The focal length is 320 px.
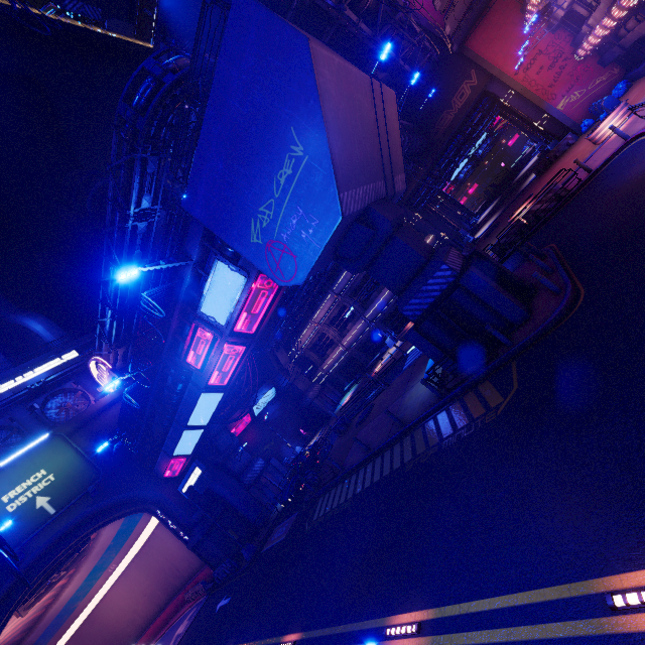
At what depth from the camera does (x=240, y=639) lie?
14.7 meters

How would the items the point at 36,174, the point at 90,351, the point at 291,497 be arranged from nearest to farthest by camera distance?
the point at 291,497, the point at 90,351, the point at 36,174

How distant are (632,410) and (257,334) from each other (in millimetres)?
14111

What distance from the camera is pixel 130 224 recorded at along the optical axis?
22609 millimetres

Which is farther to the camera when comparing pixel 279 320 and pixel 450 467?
pixel 279 320

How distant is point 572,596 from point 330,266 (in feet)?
95.2

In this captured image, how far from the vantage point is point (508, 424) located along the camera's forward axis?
8.82m

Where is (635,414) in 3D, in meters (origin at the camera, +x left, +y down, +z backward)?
(-5.69, 1.68, -5.87)

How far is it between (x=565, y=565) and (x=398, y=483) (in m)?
7.29

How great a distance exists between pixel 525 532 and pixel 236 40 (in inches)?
575

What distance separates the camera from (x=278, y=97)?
32.8 ft

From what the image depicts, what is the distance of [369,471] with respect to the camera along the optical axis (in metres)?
15.5

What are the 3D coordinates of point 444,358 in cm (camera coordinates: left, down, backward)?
(-481, 141, -1267)

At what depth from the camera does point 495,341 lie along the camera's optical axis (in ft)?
41.1

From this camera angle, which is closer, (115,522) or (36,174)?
(115,522)

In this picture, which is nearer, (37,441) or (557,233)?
(557,233)

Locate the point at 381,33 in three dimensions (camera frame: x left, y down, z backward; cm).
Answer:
(-329, -1613, -1802)

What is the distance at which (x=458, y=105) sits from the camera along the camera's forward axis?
3100cm

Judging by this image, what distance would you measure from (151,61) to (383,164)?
15045mm

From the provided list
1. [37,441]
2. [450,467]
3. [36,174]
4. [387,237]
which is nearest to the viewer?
[450,467]

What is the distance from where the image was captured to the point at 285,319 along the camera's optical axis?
30953 mm

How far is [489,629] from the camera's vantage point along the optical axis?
5438 millimetres

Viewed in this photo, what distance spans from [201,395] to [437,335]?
568 inches
